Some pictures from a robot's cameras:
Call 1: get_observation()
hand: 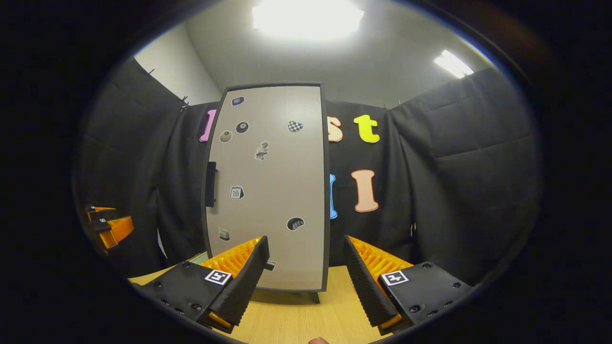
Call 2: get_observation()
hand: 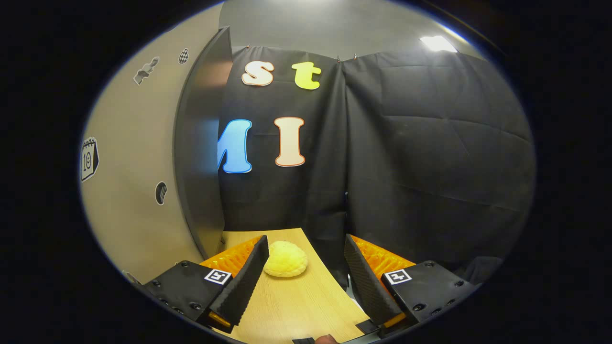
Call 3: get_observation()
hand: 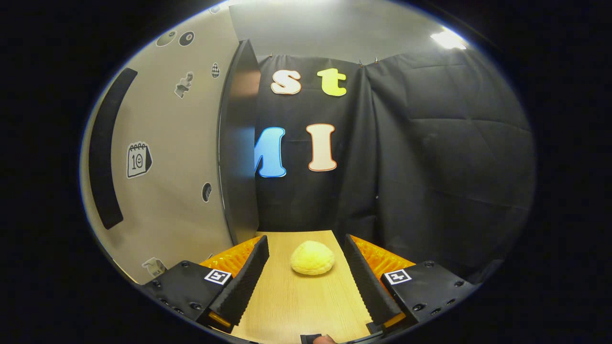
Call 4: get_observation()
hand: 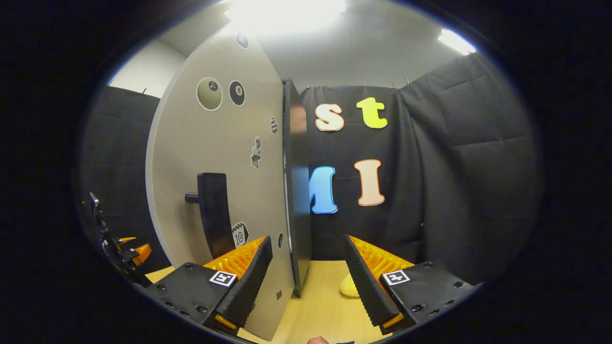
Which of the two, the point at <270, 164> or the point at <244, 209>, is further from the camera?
point at <270, 164>
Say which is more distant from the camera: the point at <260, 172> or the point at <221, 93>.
point at <260, 172>
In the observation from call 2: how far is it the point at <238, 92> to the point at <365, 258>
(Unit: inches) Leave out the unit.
32.9
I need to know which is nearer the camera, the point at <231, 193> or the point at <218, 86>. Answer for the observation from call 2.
point at <218, 86>
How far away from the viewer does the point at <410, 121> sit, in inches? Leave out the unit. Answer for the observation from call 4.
29.3
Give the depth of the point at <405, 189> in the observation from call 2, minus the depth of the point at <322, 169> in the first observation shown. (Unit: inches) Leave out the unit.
7.5
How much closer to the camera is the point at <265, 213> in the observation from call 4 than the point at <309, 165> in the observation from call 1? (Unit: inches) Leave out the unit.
6.6
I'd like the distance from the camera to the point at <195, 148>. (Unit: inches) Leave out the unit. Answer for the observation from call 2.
11.4
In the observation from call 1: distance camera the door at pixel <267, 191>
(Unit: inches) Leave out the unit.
15.8
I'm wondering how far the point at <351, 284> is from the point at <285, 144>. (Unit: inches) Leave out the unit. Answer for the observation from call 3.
29.3
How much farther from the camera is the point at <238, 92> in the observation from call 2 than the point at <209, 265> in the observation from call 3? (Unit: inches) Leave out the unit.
20.8
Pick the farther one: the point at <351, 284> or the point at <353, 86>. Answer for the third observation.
point at <353, 86>
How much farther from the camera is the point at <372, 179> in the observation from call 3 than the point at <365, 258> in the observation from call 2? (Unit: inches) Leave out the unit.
27.1
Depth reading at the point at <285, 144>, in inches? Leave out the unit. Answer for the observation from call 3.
29.2
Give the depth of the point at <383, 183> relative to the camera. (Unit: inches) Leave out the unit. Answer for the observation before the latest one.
30.0
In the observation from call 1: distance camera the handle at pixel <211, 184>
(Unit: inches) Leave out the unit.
14.1
